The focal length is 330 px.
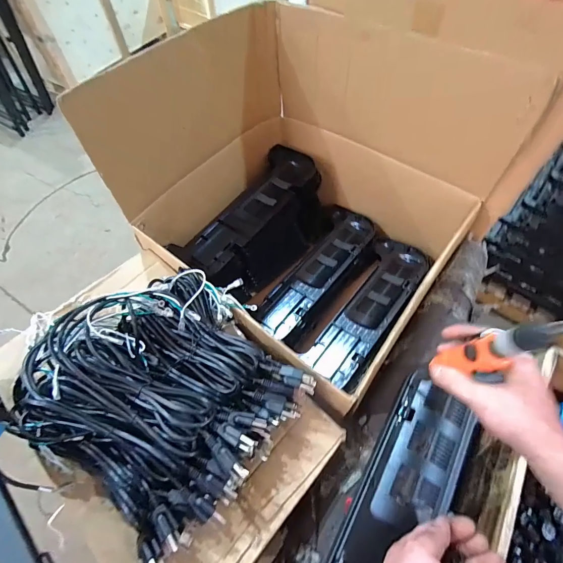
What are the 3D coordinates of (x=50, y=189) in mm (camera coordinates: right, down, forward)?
(-1493, -594, 2130)

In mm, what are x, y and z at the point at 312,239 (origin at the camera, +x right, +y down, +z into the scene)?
(95, -128, 1006)

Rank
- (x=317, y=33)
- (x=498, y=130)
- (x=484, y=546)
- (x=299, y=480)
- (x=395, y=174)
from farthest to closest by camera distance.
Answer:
(x=395, y=174), (x=317, y=33), (x=498, y=130), (x=299, y=480), (x=484, y=546)

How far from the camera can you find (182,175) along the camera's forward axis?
2.541 feet

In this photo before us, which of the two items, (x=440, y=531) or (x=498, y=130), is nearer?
(x=440, y=531)

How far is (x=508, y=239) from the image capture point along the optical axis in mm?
1450

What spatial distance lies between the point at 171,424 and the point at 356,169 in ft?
2.538

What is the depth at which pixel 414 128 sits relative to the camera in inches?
30.02

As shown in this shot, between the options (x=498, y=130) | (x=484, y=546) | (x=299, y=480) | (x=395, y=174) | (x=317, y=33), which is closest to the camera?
(x=484, y=546)

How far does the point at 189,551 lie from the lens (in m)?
0.450

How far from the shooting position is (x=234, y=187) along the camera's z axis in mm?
921

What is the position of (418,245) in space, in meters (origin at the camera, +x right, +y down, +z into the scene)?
(0.383, -0.101, 0.922)

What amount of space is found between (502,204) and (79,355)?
0.864m

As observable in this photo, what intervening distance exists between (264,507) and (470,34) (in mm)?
839

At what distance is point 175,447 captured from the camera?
0.456 metres

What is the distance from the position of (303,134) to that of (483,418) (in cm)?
79.6

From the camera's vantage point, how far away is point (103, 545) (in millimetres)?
461

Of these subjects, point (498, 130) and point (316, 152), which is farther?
point (316, 152)

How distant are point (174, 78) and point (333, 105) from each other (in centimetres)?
38.4

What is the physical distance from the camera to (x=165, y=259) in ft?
2.262

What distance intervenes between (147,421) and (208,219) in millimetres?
570

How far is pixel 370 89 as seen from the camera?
0.752 metres

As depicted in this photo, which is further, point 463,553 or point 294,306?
point 294,306
